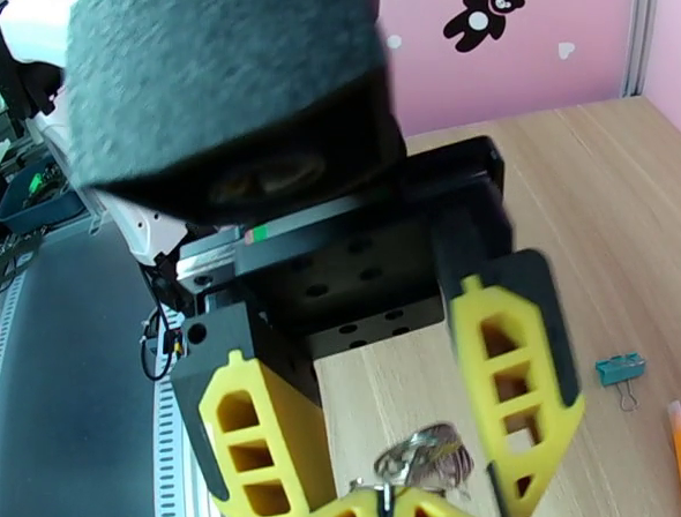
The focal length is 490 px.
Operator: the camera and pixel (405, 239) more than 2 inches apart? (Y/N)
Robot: Y
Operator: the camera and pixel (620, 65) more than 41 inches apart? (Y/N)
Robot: N
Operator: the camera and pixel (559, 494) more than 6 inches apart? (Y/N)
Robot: Y
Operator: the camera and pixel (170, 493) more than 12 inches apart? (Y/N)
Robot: Y
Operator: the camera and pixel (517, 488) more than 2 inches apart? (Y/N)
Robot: Y
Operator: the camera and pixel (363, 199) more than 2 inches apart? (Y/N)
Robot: Y
